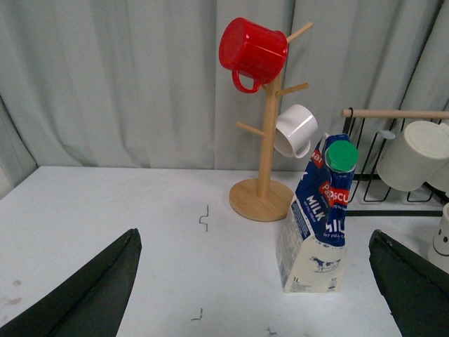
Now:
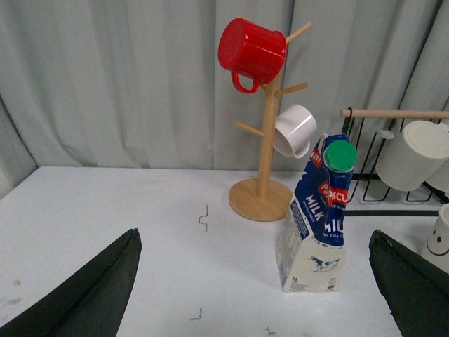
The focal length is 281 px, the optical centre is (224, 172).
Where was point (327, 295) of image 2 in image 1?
[328, 296]
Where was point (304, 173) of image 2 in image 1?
[305, 173]
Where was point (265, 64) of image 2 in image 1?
[266, 64]
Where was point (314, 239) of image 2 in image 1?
[315, 240]
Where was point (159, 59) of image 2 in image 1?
[160, 59]
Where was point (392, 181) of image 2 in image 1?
[393, 181]
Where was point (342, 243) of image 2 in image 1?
[343, 244]
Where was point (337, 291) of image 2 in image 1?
[337, 292]
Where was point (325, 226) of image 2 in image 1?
[327, 226]
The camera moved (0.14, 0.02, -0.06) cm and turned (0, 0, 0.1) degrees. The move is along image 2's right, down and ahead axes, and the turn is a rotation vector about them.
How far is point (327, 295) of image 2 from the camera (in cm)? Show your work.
In image 1: (328, 296)
Lens distortion: small
Without the rotation = (328, 296) rotated by (0, 0, -0.1) degrees = (328, 296)
Shift in x = 328 - 327 = 1 px, too small to triangulate
Depth ≈ 36.8 cm
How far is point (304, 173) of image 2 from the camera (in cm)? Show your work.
In image 1: (305, 173)
Lens distortion: small
Without the rotation = (305, 173) rotated by (0, 0, -0.1) degrees = (305, 173)
Shift in x = 305 - 304 = 1 px, too small to triangulate
Depth ≈ 37.0 cm
